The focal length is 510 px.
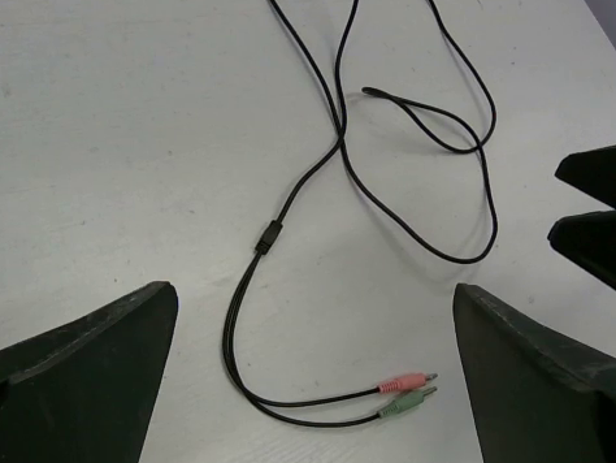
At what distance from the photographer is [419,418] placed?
1.010ft

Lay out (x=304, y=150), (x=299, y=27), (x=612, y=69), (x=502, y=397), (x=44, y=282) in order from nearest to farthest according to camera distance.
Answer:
(x=502, y=397), (x=44, y=282), (x=304, y=150), (x=299, y=27), (x=612, y=69)

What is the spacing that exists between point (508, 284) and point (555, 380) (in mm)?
320

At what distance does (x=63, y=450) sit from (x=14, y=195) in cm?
20.6

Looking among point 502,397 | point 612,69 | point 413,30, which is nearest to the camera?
point 502,397

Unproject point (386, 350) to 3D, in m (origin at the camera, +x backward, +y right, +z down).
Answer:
(-0.315, 0.049, 0.074)

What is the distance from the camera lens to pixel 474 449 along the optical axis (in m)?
0.32

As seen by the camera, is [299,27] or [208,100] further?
[299,27]

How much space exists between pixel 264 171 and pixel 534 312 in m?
0.23

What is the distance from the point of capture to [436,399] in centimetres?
31.7

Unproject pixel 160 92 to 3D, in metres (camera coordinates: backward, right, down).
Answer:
(-0.315, -0.090, -0.084)

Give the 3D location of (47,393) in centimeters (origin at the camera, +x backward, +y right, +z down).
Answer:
(-8.8, -4.4, 2.8)

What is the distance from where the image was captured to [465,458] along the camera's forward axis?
31.1cm

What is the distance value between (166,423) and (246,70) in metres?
0.23

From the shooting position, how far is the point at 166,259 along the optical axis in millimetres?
281

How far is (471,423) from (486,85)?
290mm

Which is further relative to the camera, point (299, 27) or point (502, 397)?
point (299, 27)

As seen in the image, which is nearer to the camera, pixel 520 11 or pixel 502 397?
pixel 502 397

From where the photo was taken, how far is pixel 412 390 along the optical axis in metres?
0.31

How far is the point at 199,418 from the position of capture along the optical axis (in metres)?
0.26

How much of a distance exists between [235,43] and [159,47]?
0.174 feet

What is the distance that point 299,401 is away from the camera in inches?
11.11

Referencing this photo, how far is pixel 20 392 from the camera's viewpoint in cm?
8.0
